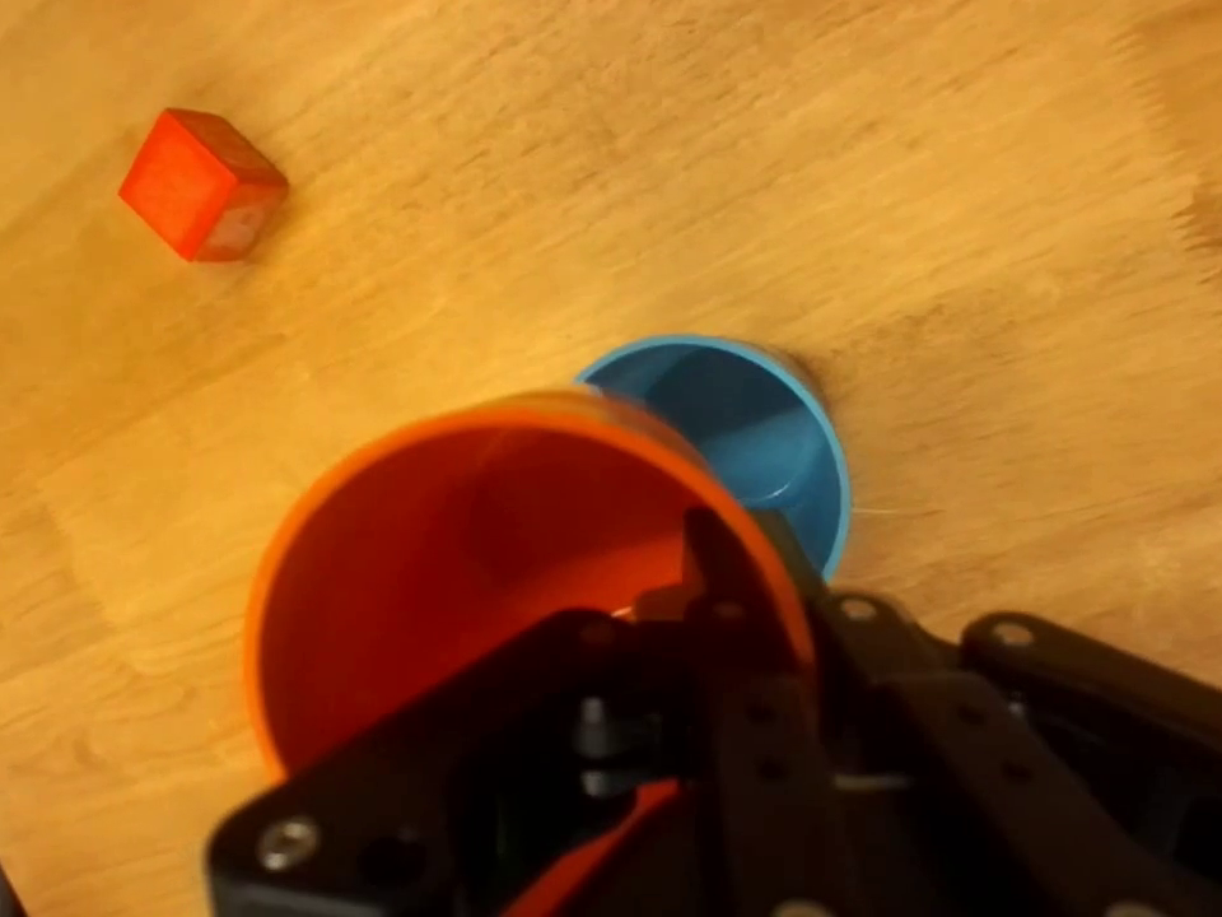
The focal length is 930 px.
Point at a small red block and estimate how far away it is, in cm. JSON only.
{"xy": [206, 189], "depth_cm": 30.9}
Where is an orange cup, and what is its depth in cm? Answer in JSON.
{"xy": [494, 520], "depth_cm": 20.1}
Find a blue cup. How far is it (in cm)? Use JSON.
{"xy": [732, 396], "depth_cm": 28.1}
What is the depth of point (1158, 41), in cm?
23.9
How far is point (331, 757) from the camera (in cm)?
9.7
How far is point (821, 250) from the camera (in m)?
0.28
